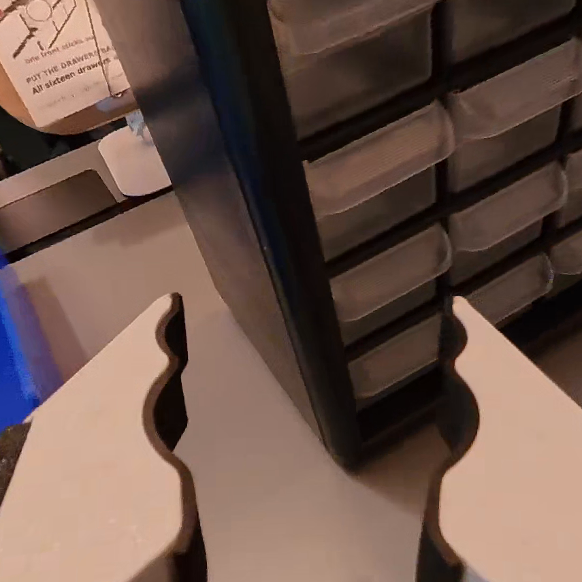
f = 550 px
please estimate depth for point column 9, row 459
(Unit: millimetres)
That's 84 millimetres.
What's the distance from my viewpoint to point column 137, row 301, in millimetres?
Depth: 403 millimetres.
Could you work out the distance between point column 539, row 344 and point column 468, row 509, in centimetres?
It's about 24.4 centimetres.
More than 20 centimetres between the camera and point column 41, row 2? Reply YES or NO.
YES
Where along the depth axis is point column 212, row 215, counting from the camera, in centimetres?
Its depth is about 23.2 centimetres.
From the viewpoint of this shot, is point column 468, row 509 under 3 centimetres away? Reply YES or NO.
NO
